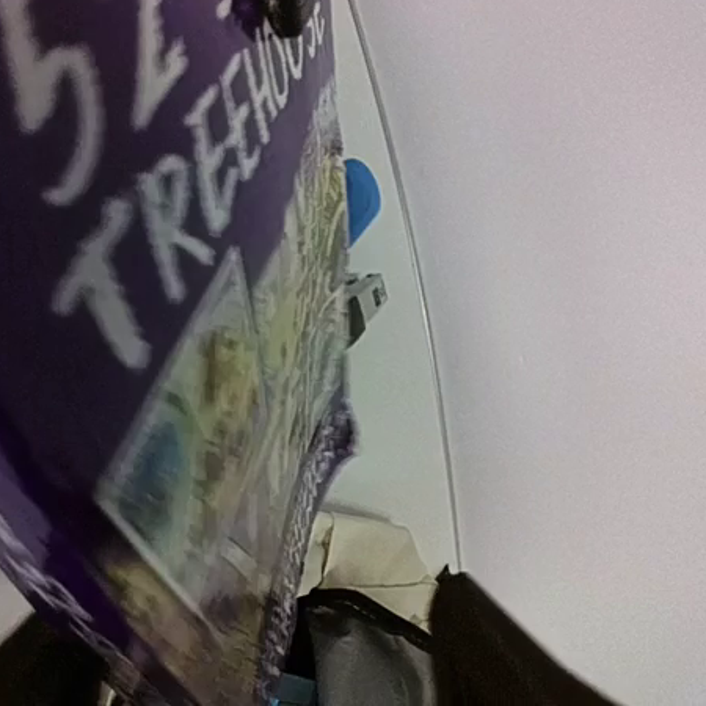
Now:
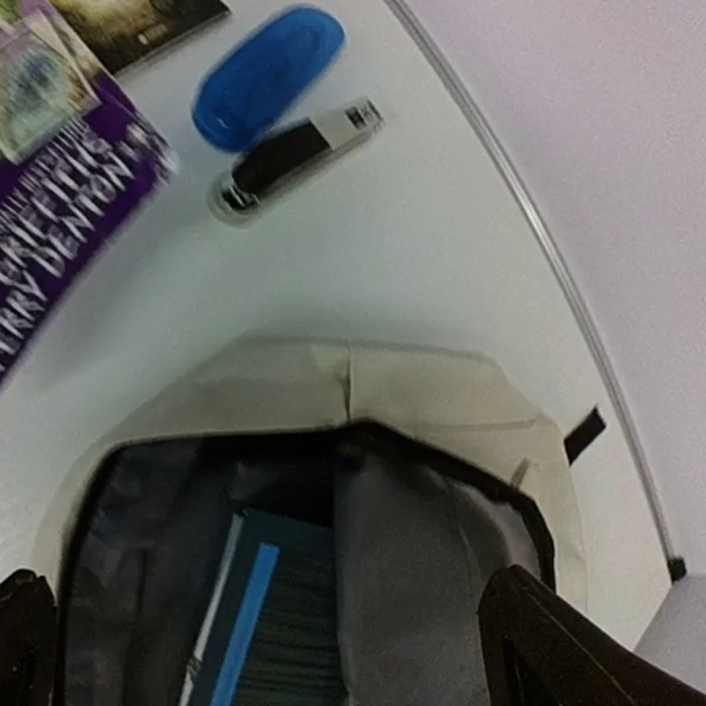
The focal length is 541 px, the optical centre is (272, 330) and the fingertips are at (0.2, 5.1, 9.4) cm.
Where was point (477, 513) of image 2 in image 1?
[409, 662]
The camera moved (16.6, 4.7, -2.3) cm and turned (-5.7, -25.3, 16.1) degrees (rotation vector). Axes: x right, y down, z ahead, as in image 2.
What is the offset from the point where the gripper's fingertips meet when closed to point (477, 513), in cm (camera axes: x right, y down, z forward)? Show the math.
Same point in image 1: (409, 662)
Lens distortion: too large to triangulate
Depth: about 26.1 cm
Right of the camera: about 10.8 cm
Down from the camera: about 9.7 cm
From the fingertips = (right, down, depth) - fingertips = (10.8, 9.7, 26.1) - (0.2, 5.1, 9.4) = (10.6, 4.6, 16.7) cm
Between the fingers? no
